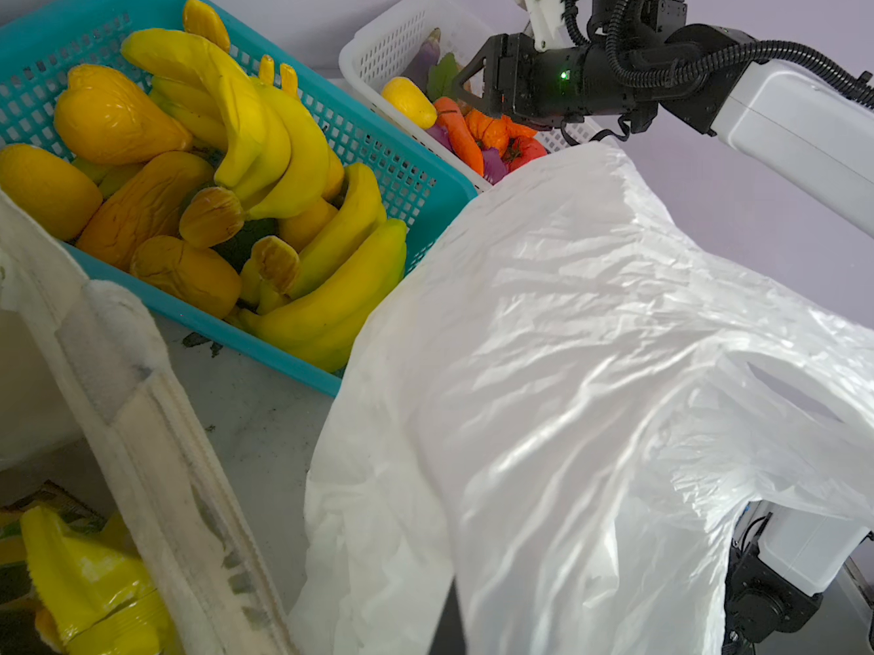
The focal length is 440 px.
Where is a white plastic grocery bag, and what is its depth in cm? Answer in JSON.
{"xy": [20, 355], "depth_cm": 19.5}
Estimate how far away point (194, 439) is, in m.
0.149
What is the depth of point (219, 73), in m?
0.312
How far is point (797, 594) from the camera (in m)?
0.382
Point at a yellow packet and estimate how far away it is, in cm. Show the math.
Position in the image: (90, 576)
Edges: (55, 513), (109, 613)
Size in pixels = sqrt((109 - 55)^2 + (613 - 513)^2) = 114 px
Actual size ≈ 4.7 cm
Distance from the camera = focal length * actual size / size in pixels = 440 * 4.7 / 114 = 18.1 cm
